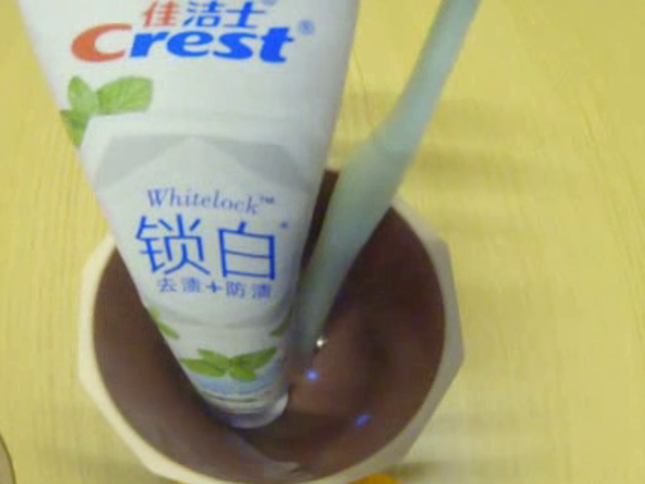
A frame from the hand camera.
- If I'm looking through this camera, how far away is the surface at (557,445)?
(1) 27.0 inches
(2) 10.9 inches
(3) 6.9 inches
(4) 17.1 inches
- 3
- Report the depth value at the surface at (557,451).
(1) 6.9 inches
(2) 12.2 inches
- 1
- i need the depth for the surface at (583,358)
(1) 2.2 inches
(2) 7.5 inches
(3) 5.0 inches
(4) 3.3 inches
- 2
